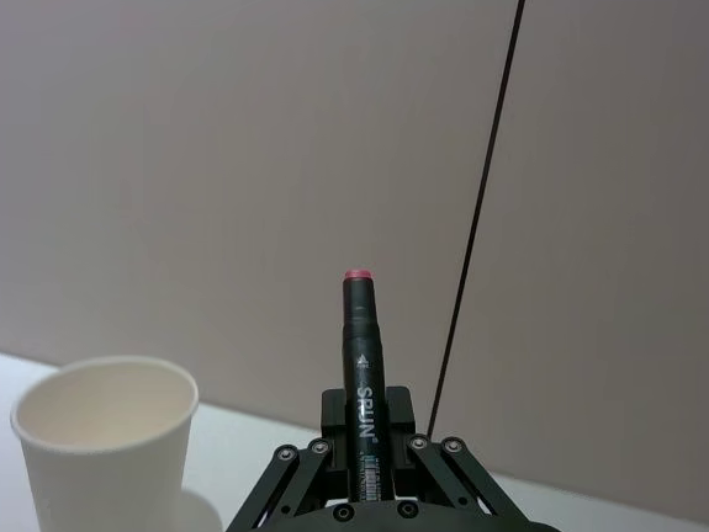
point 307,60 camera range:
35 centimetres
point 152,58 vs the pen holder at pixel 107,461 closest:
the pen holder at pixel 107,461
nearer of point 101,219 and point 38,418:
point 38,418
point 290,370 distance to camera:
43 centimetres
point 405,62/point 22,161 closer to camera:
point 405,62
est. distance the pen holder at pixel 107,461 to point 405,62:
30 centimetres
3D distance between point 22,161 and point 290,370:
30 centimetres
